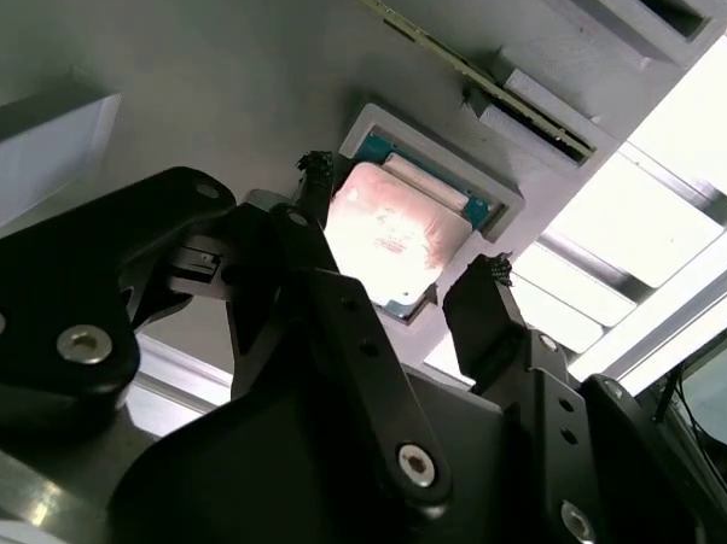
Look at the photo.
[request] Distance of the surface at (18,53) from the lens? Roughly is fine.
[reply] 6 inches
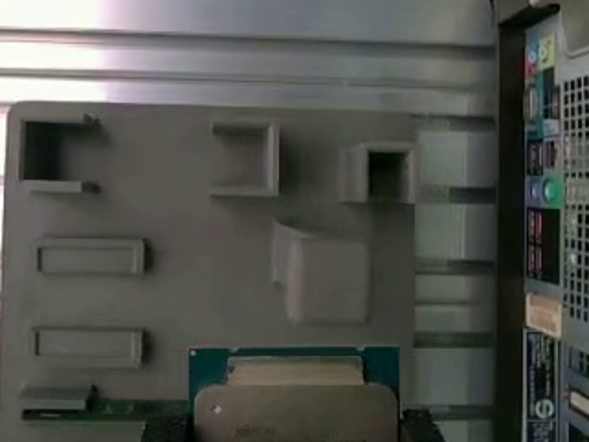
[request] Distance of the grey fixture plate at (127,187) from the lens? Roughly is fine.
[reply] 15 inches
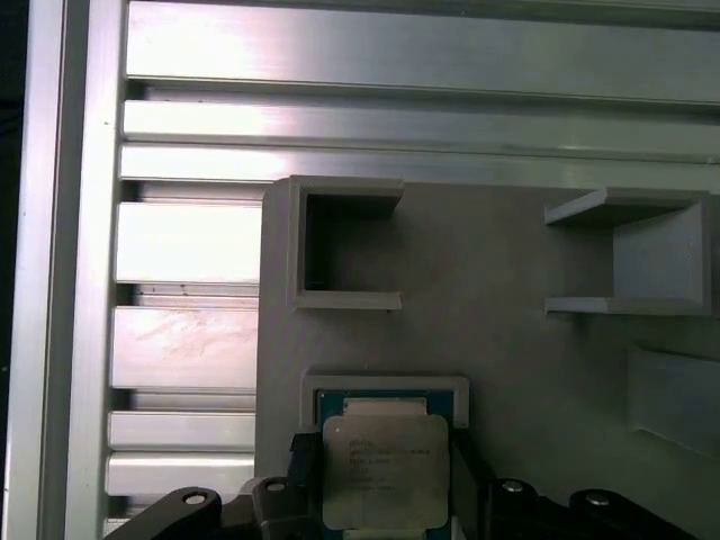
[request] Distance of the cpu at (386,473) from the lens? Roughly is fine.
[reply] 6 inches
